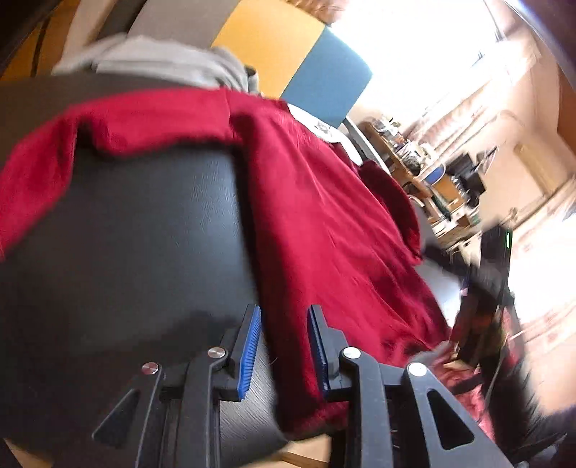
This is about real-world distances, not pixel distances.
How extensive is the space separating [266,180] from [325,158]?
0.480 ft

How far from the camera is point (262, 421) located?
0.406ft

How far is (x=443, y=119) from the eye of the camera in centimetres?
115.1

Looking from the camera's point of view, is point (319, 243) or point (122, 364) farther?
point (319, 243)

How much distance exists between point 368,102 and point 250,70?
97.7 centimetres

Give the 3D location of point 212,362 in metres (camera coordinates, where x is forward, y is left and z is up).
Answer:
(0.072, 0.026, -0.041)

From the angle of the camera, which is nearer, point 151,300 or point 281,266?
point 151,300

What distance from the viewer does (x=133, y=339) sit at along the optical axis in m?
0.110

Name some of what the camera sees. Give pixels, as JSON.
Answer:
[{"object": "sweater", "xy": [324, 216]}]

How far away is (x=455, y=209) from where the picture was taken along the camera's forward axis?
1.764 m

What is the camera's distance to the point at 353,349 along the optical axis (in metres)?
0.078

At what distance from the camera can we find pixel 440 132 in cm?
122.4

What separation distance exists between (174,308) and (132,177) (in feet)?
0.426

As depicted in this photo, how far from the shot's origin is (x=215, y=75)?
507 mm

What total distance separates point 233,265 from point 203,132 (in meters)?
0.176

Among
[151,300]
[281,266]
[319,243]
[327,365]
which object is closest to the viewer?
[327,365]

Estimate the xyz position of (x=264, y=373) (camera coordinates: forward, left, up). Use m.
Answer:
(0.147, 0.014, -0.091)

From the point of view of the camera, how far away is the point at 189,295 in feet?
0.488
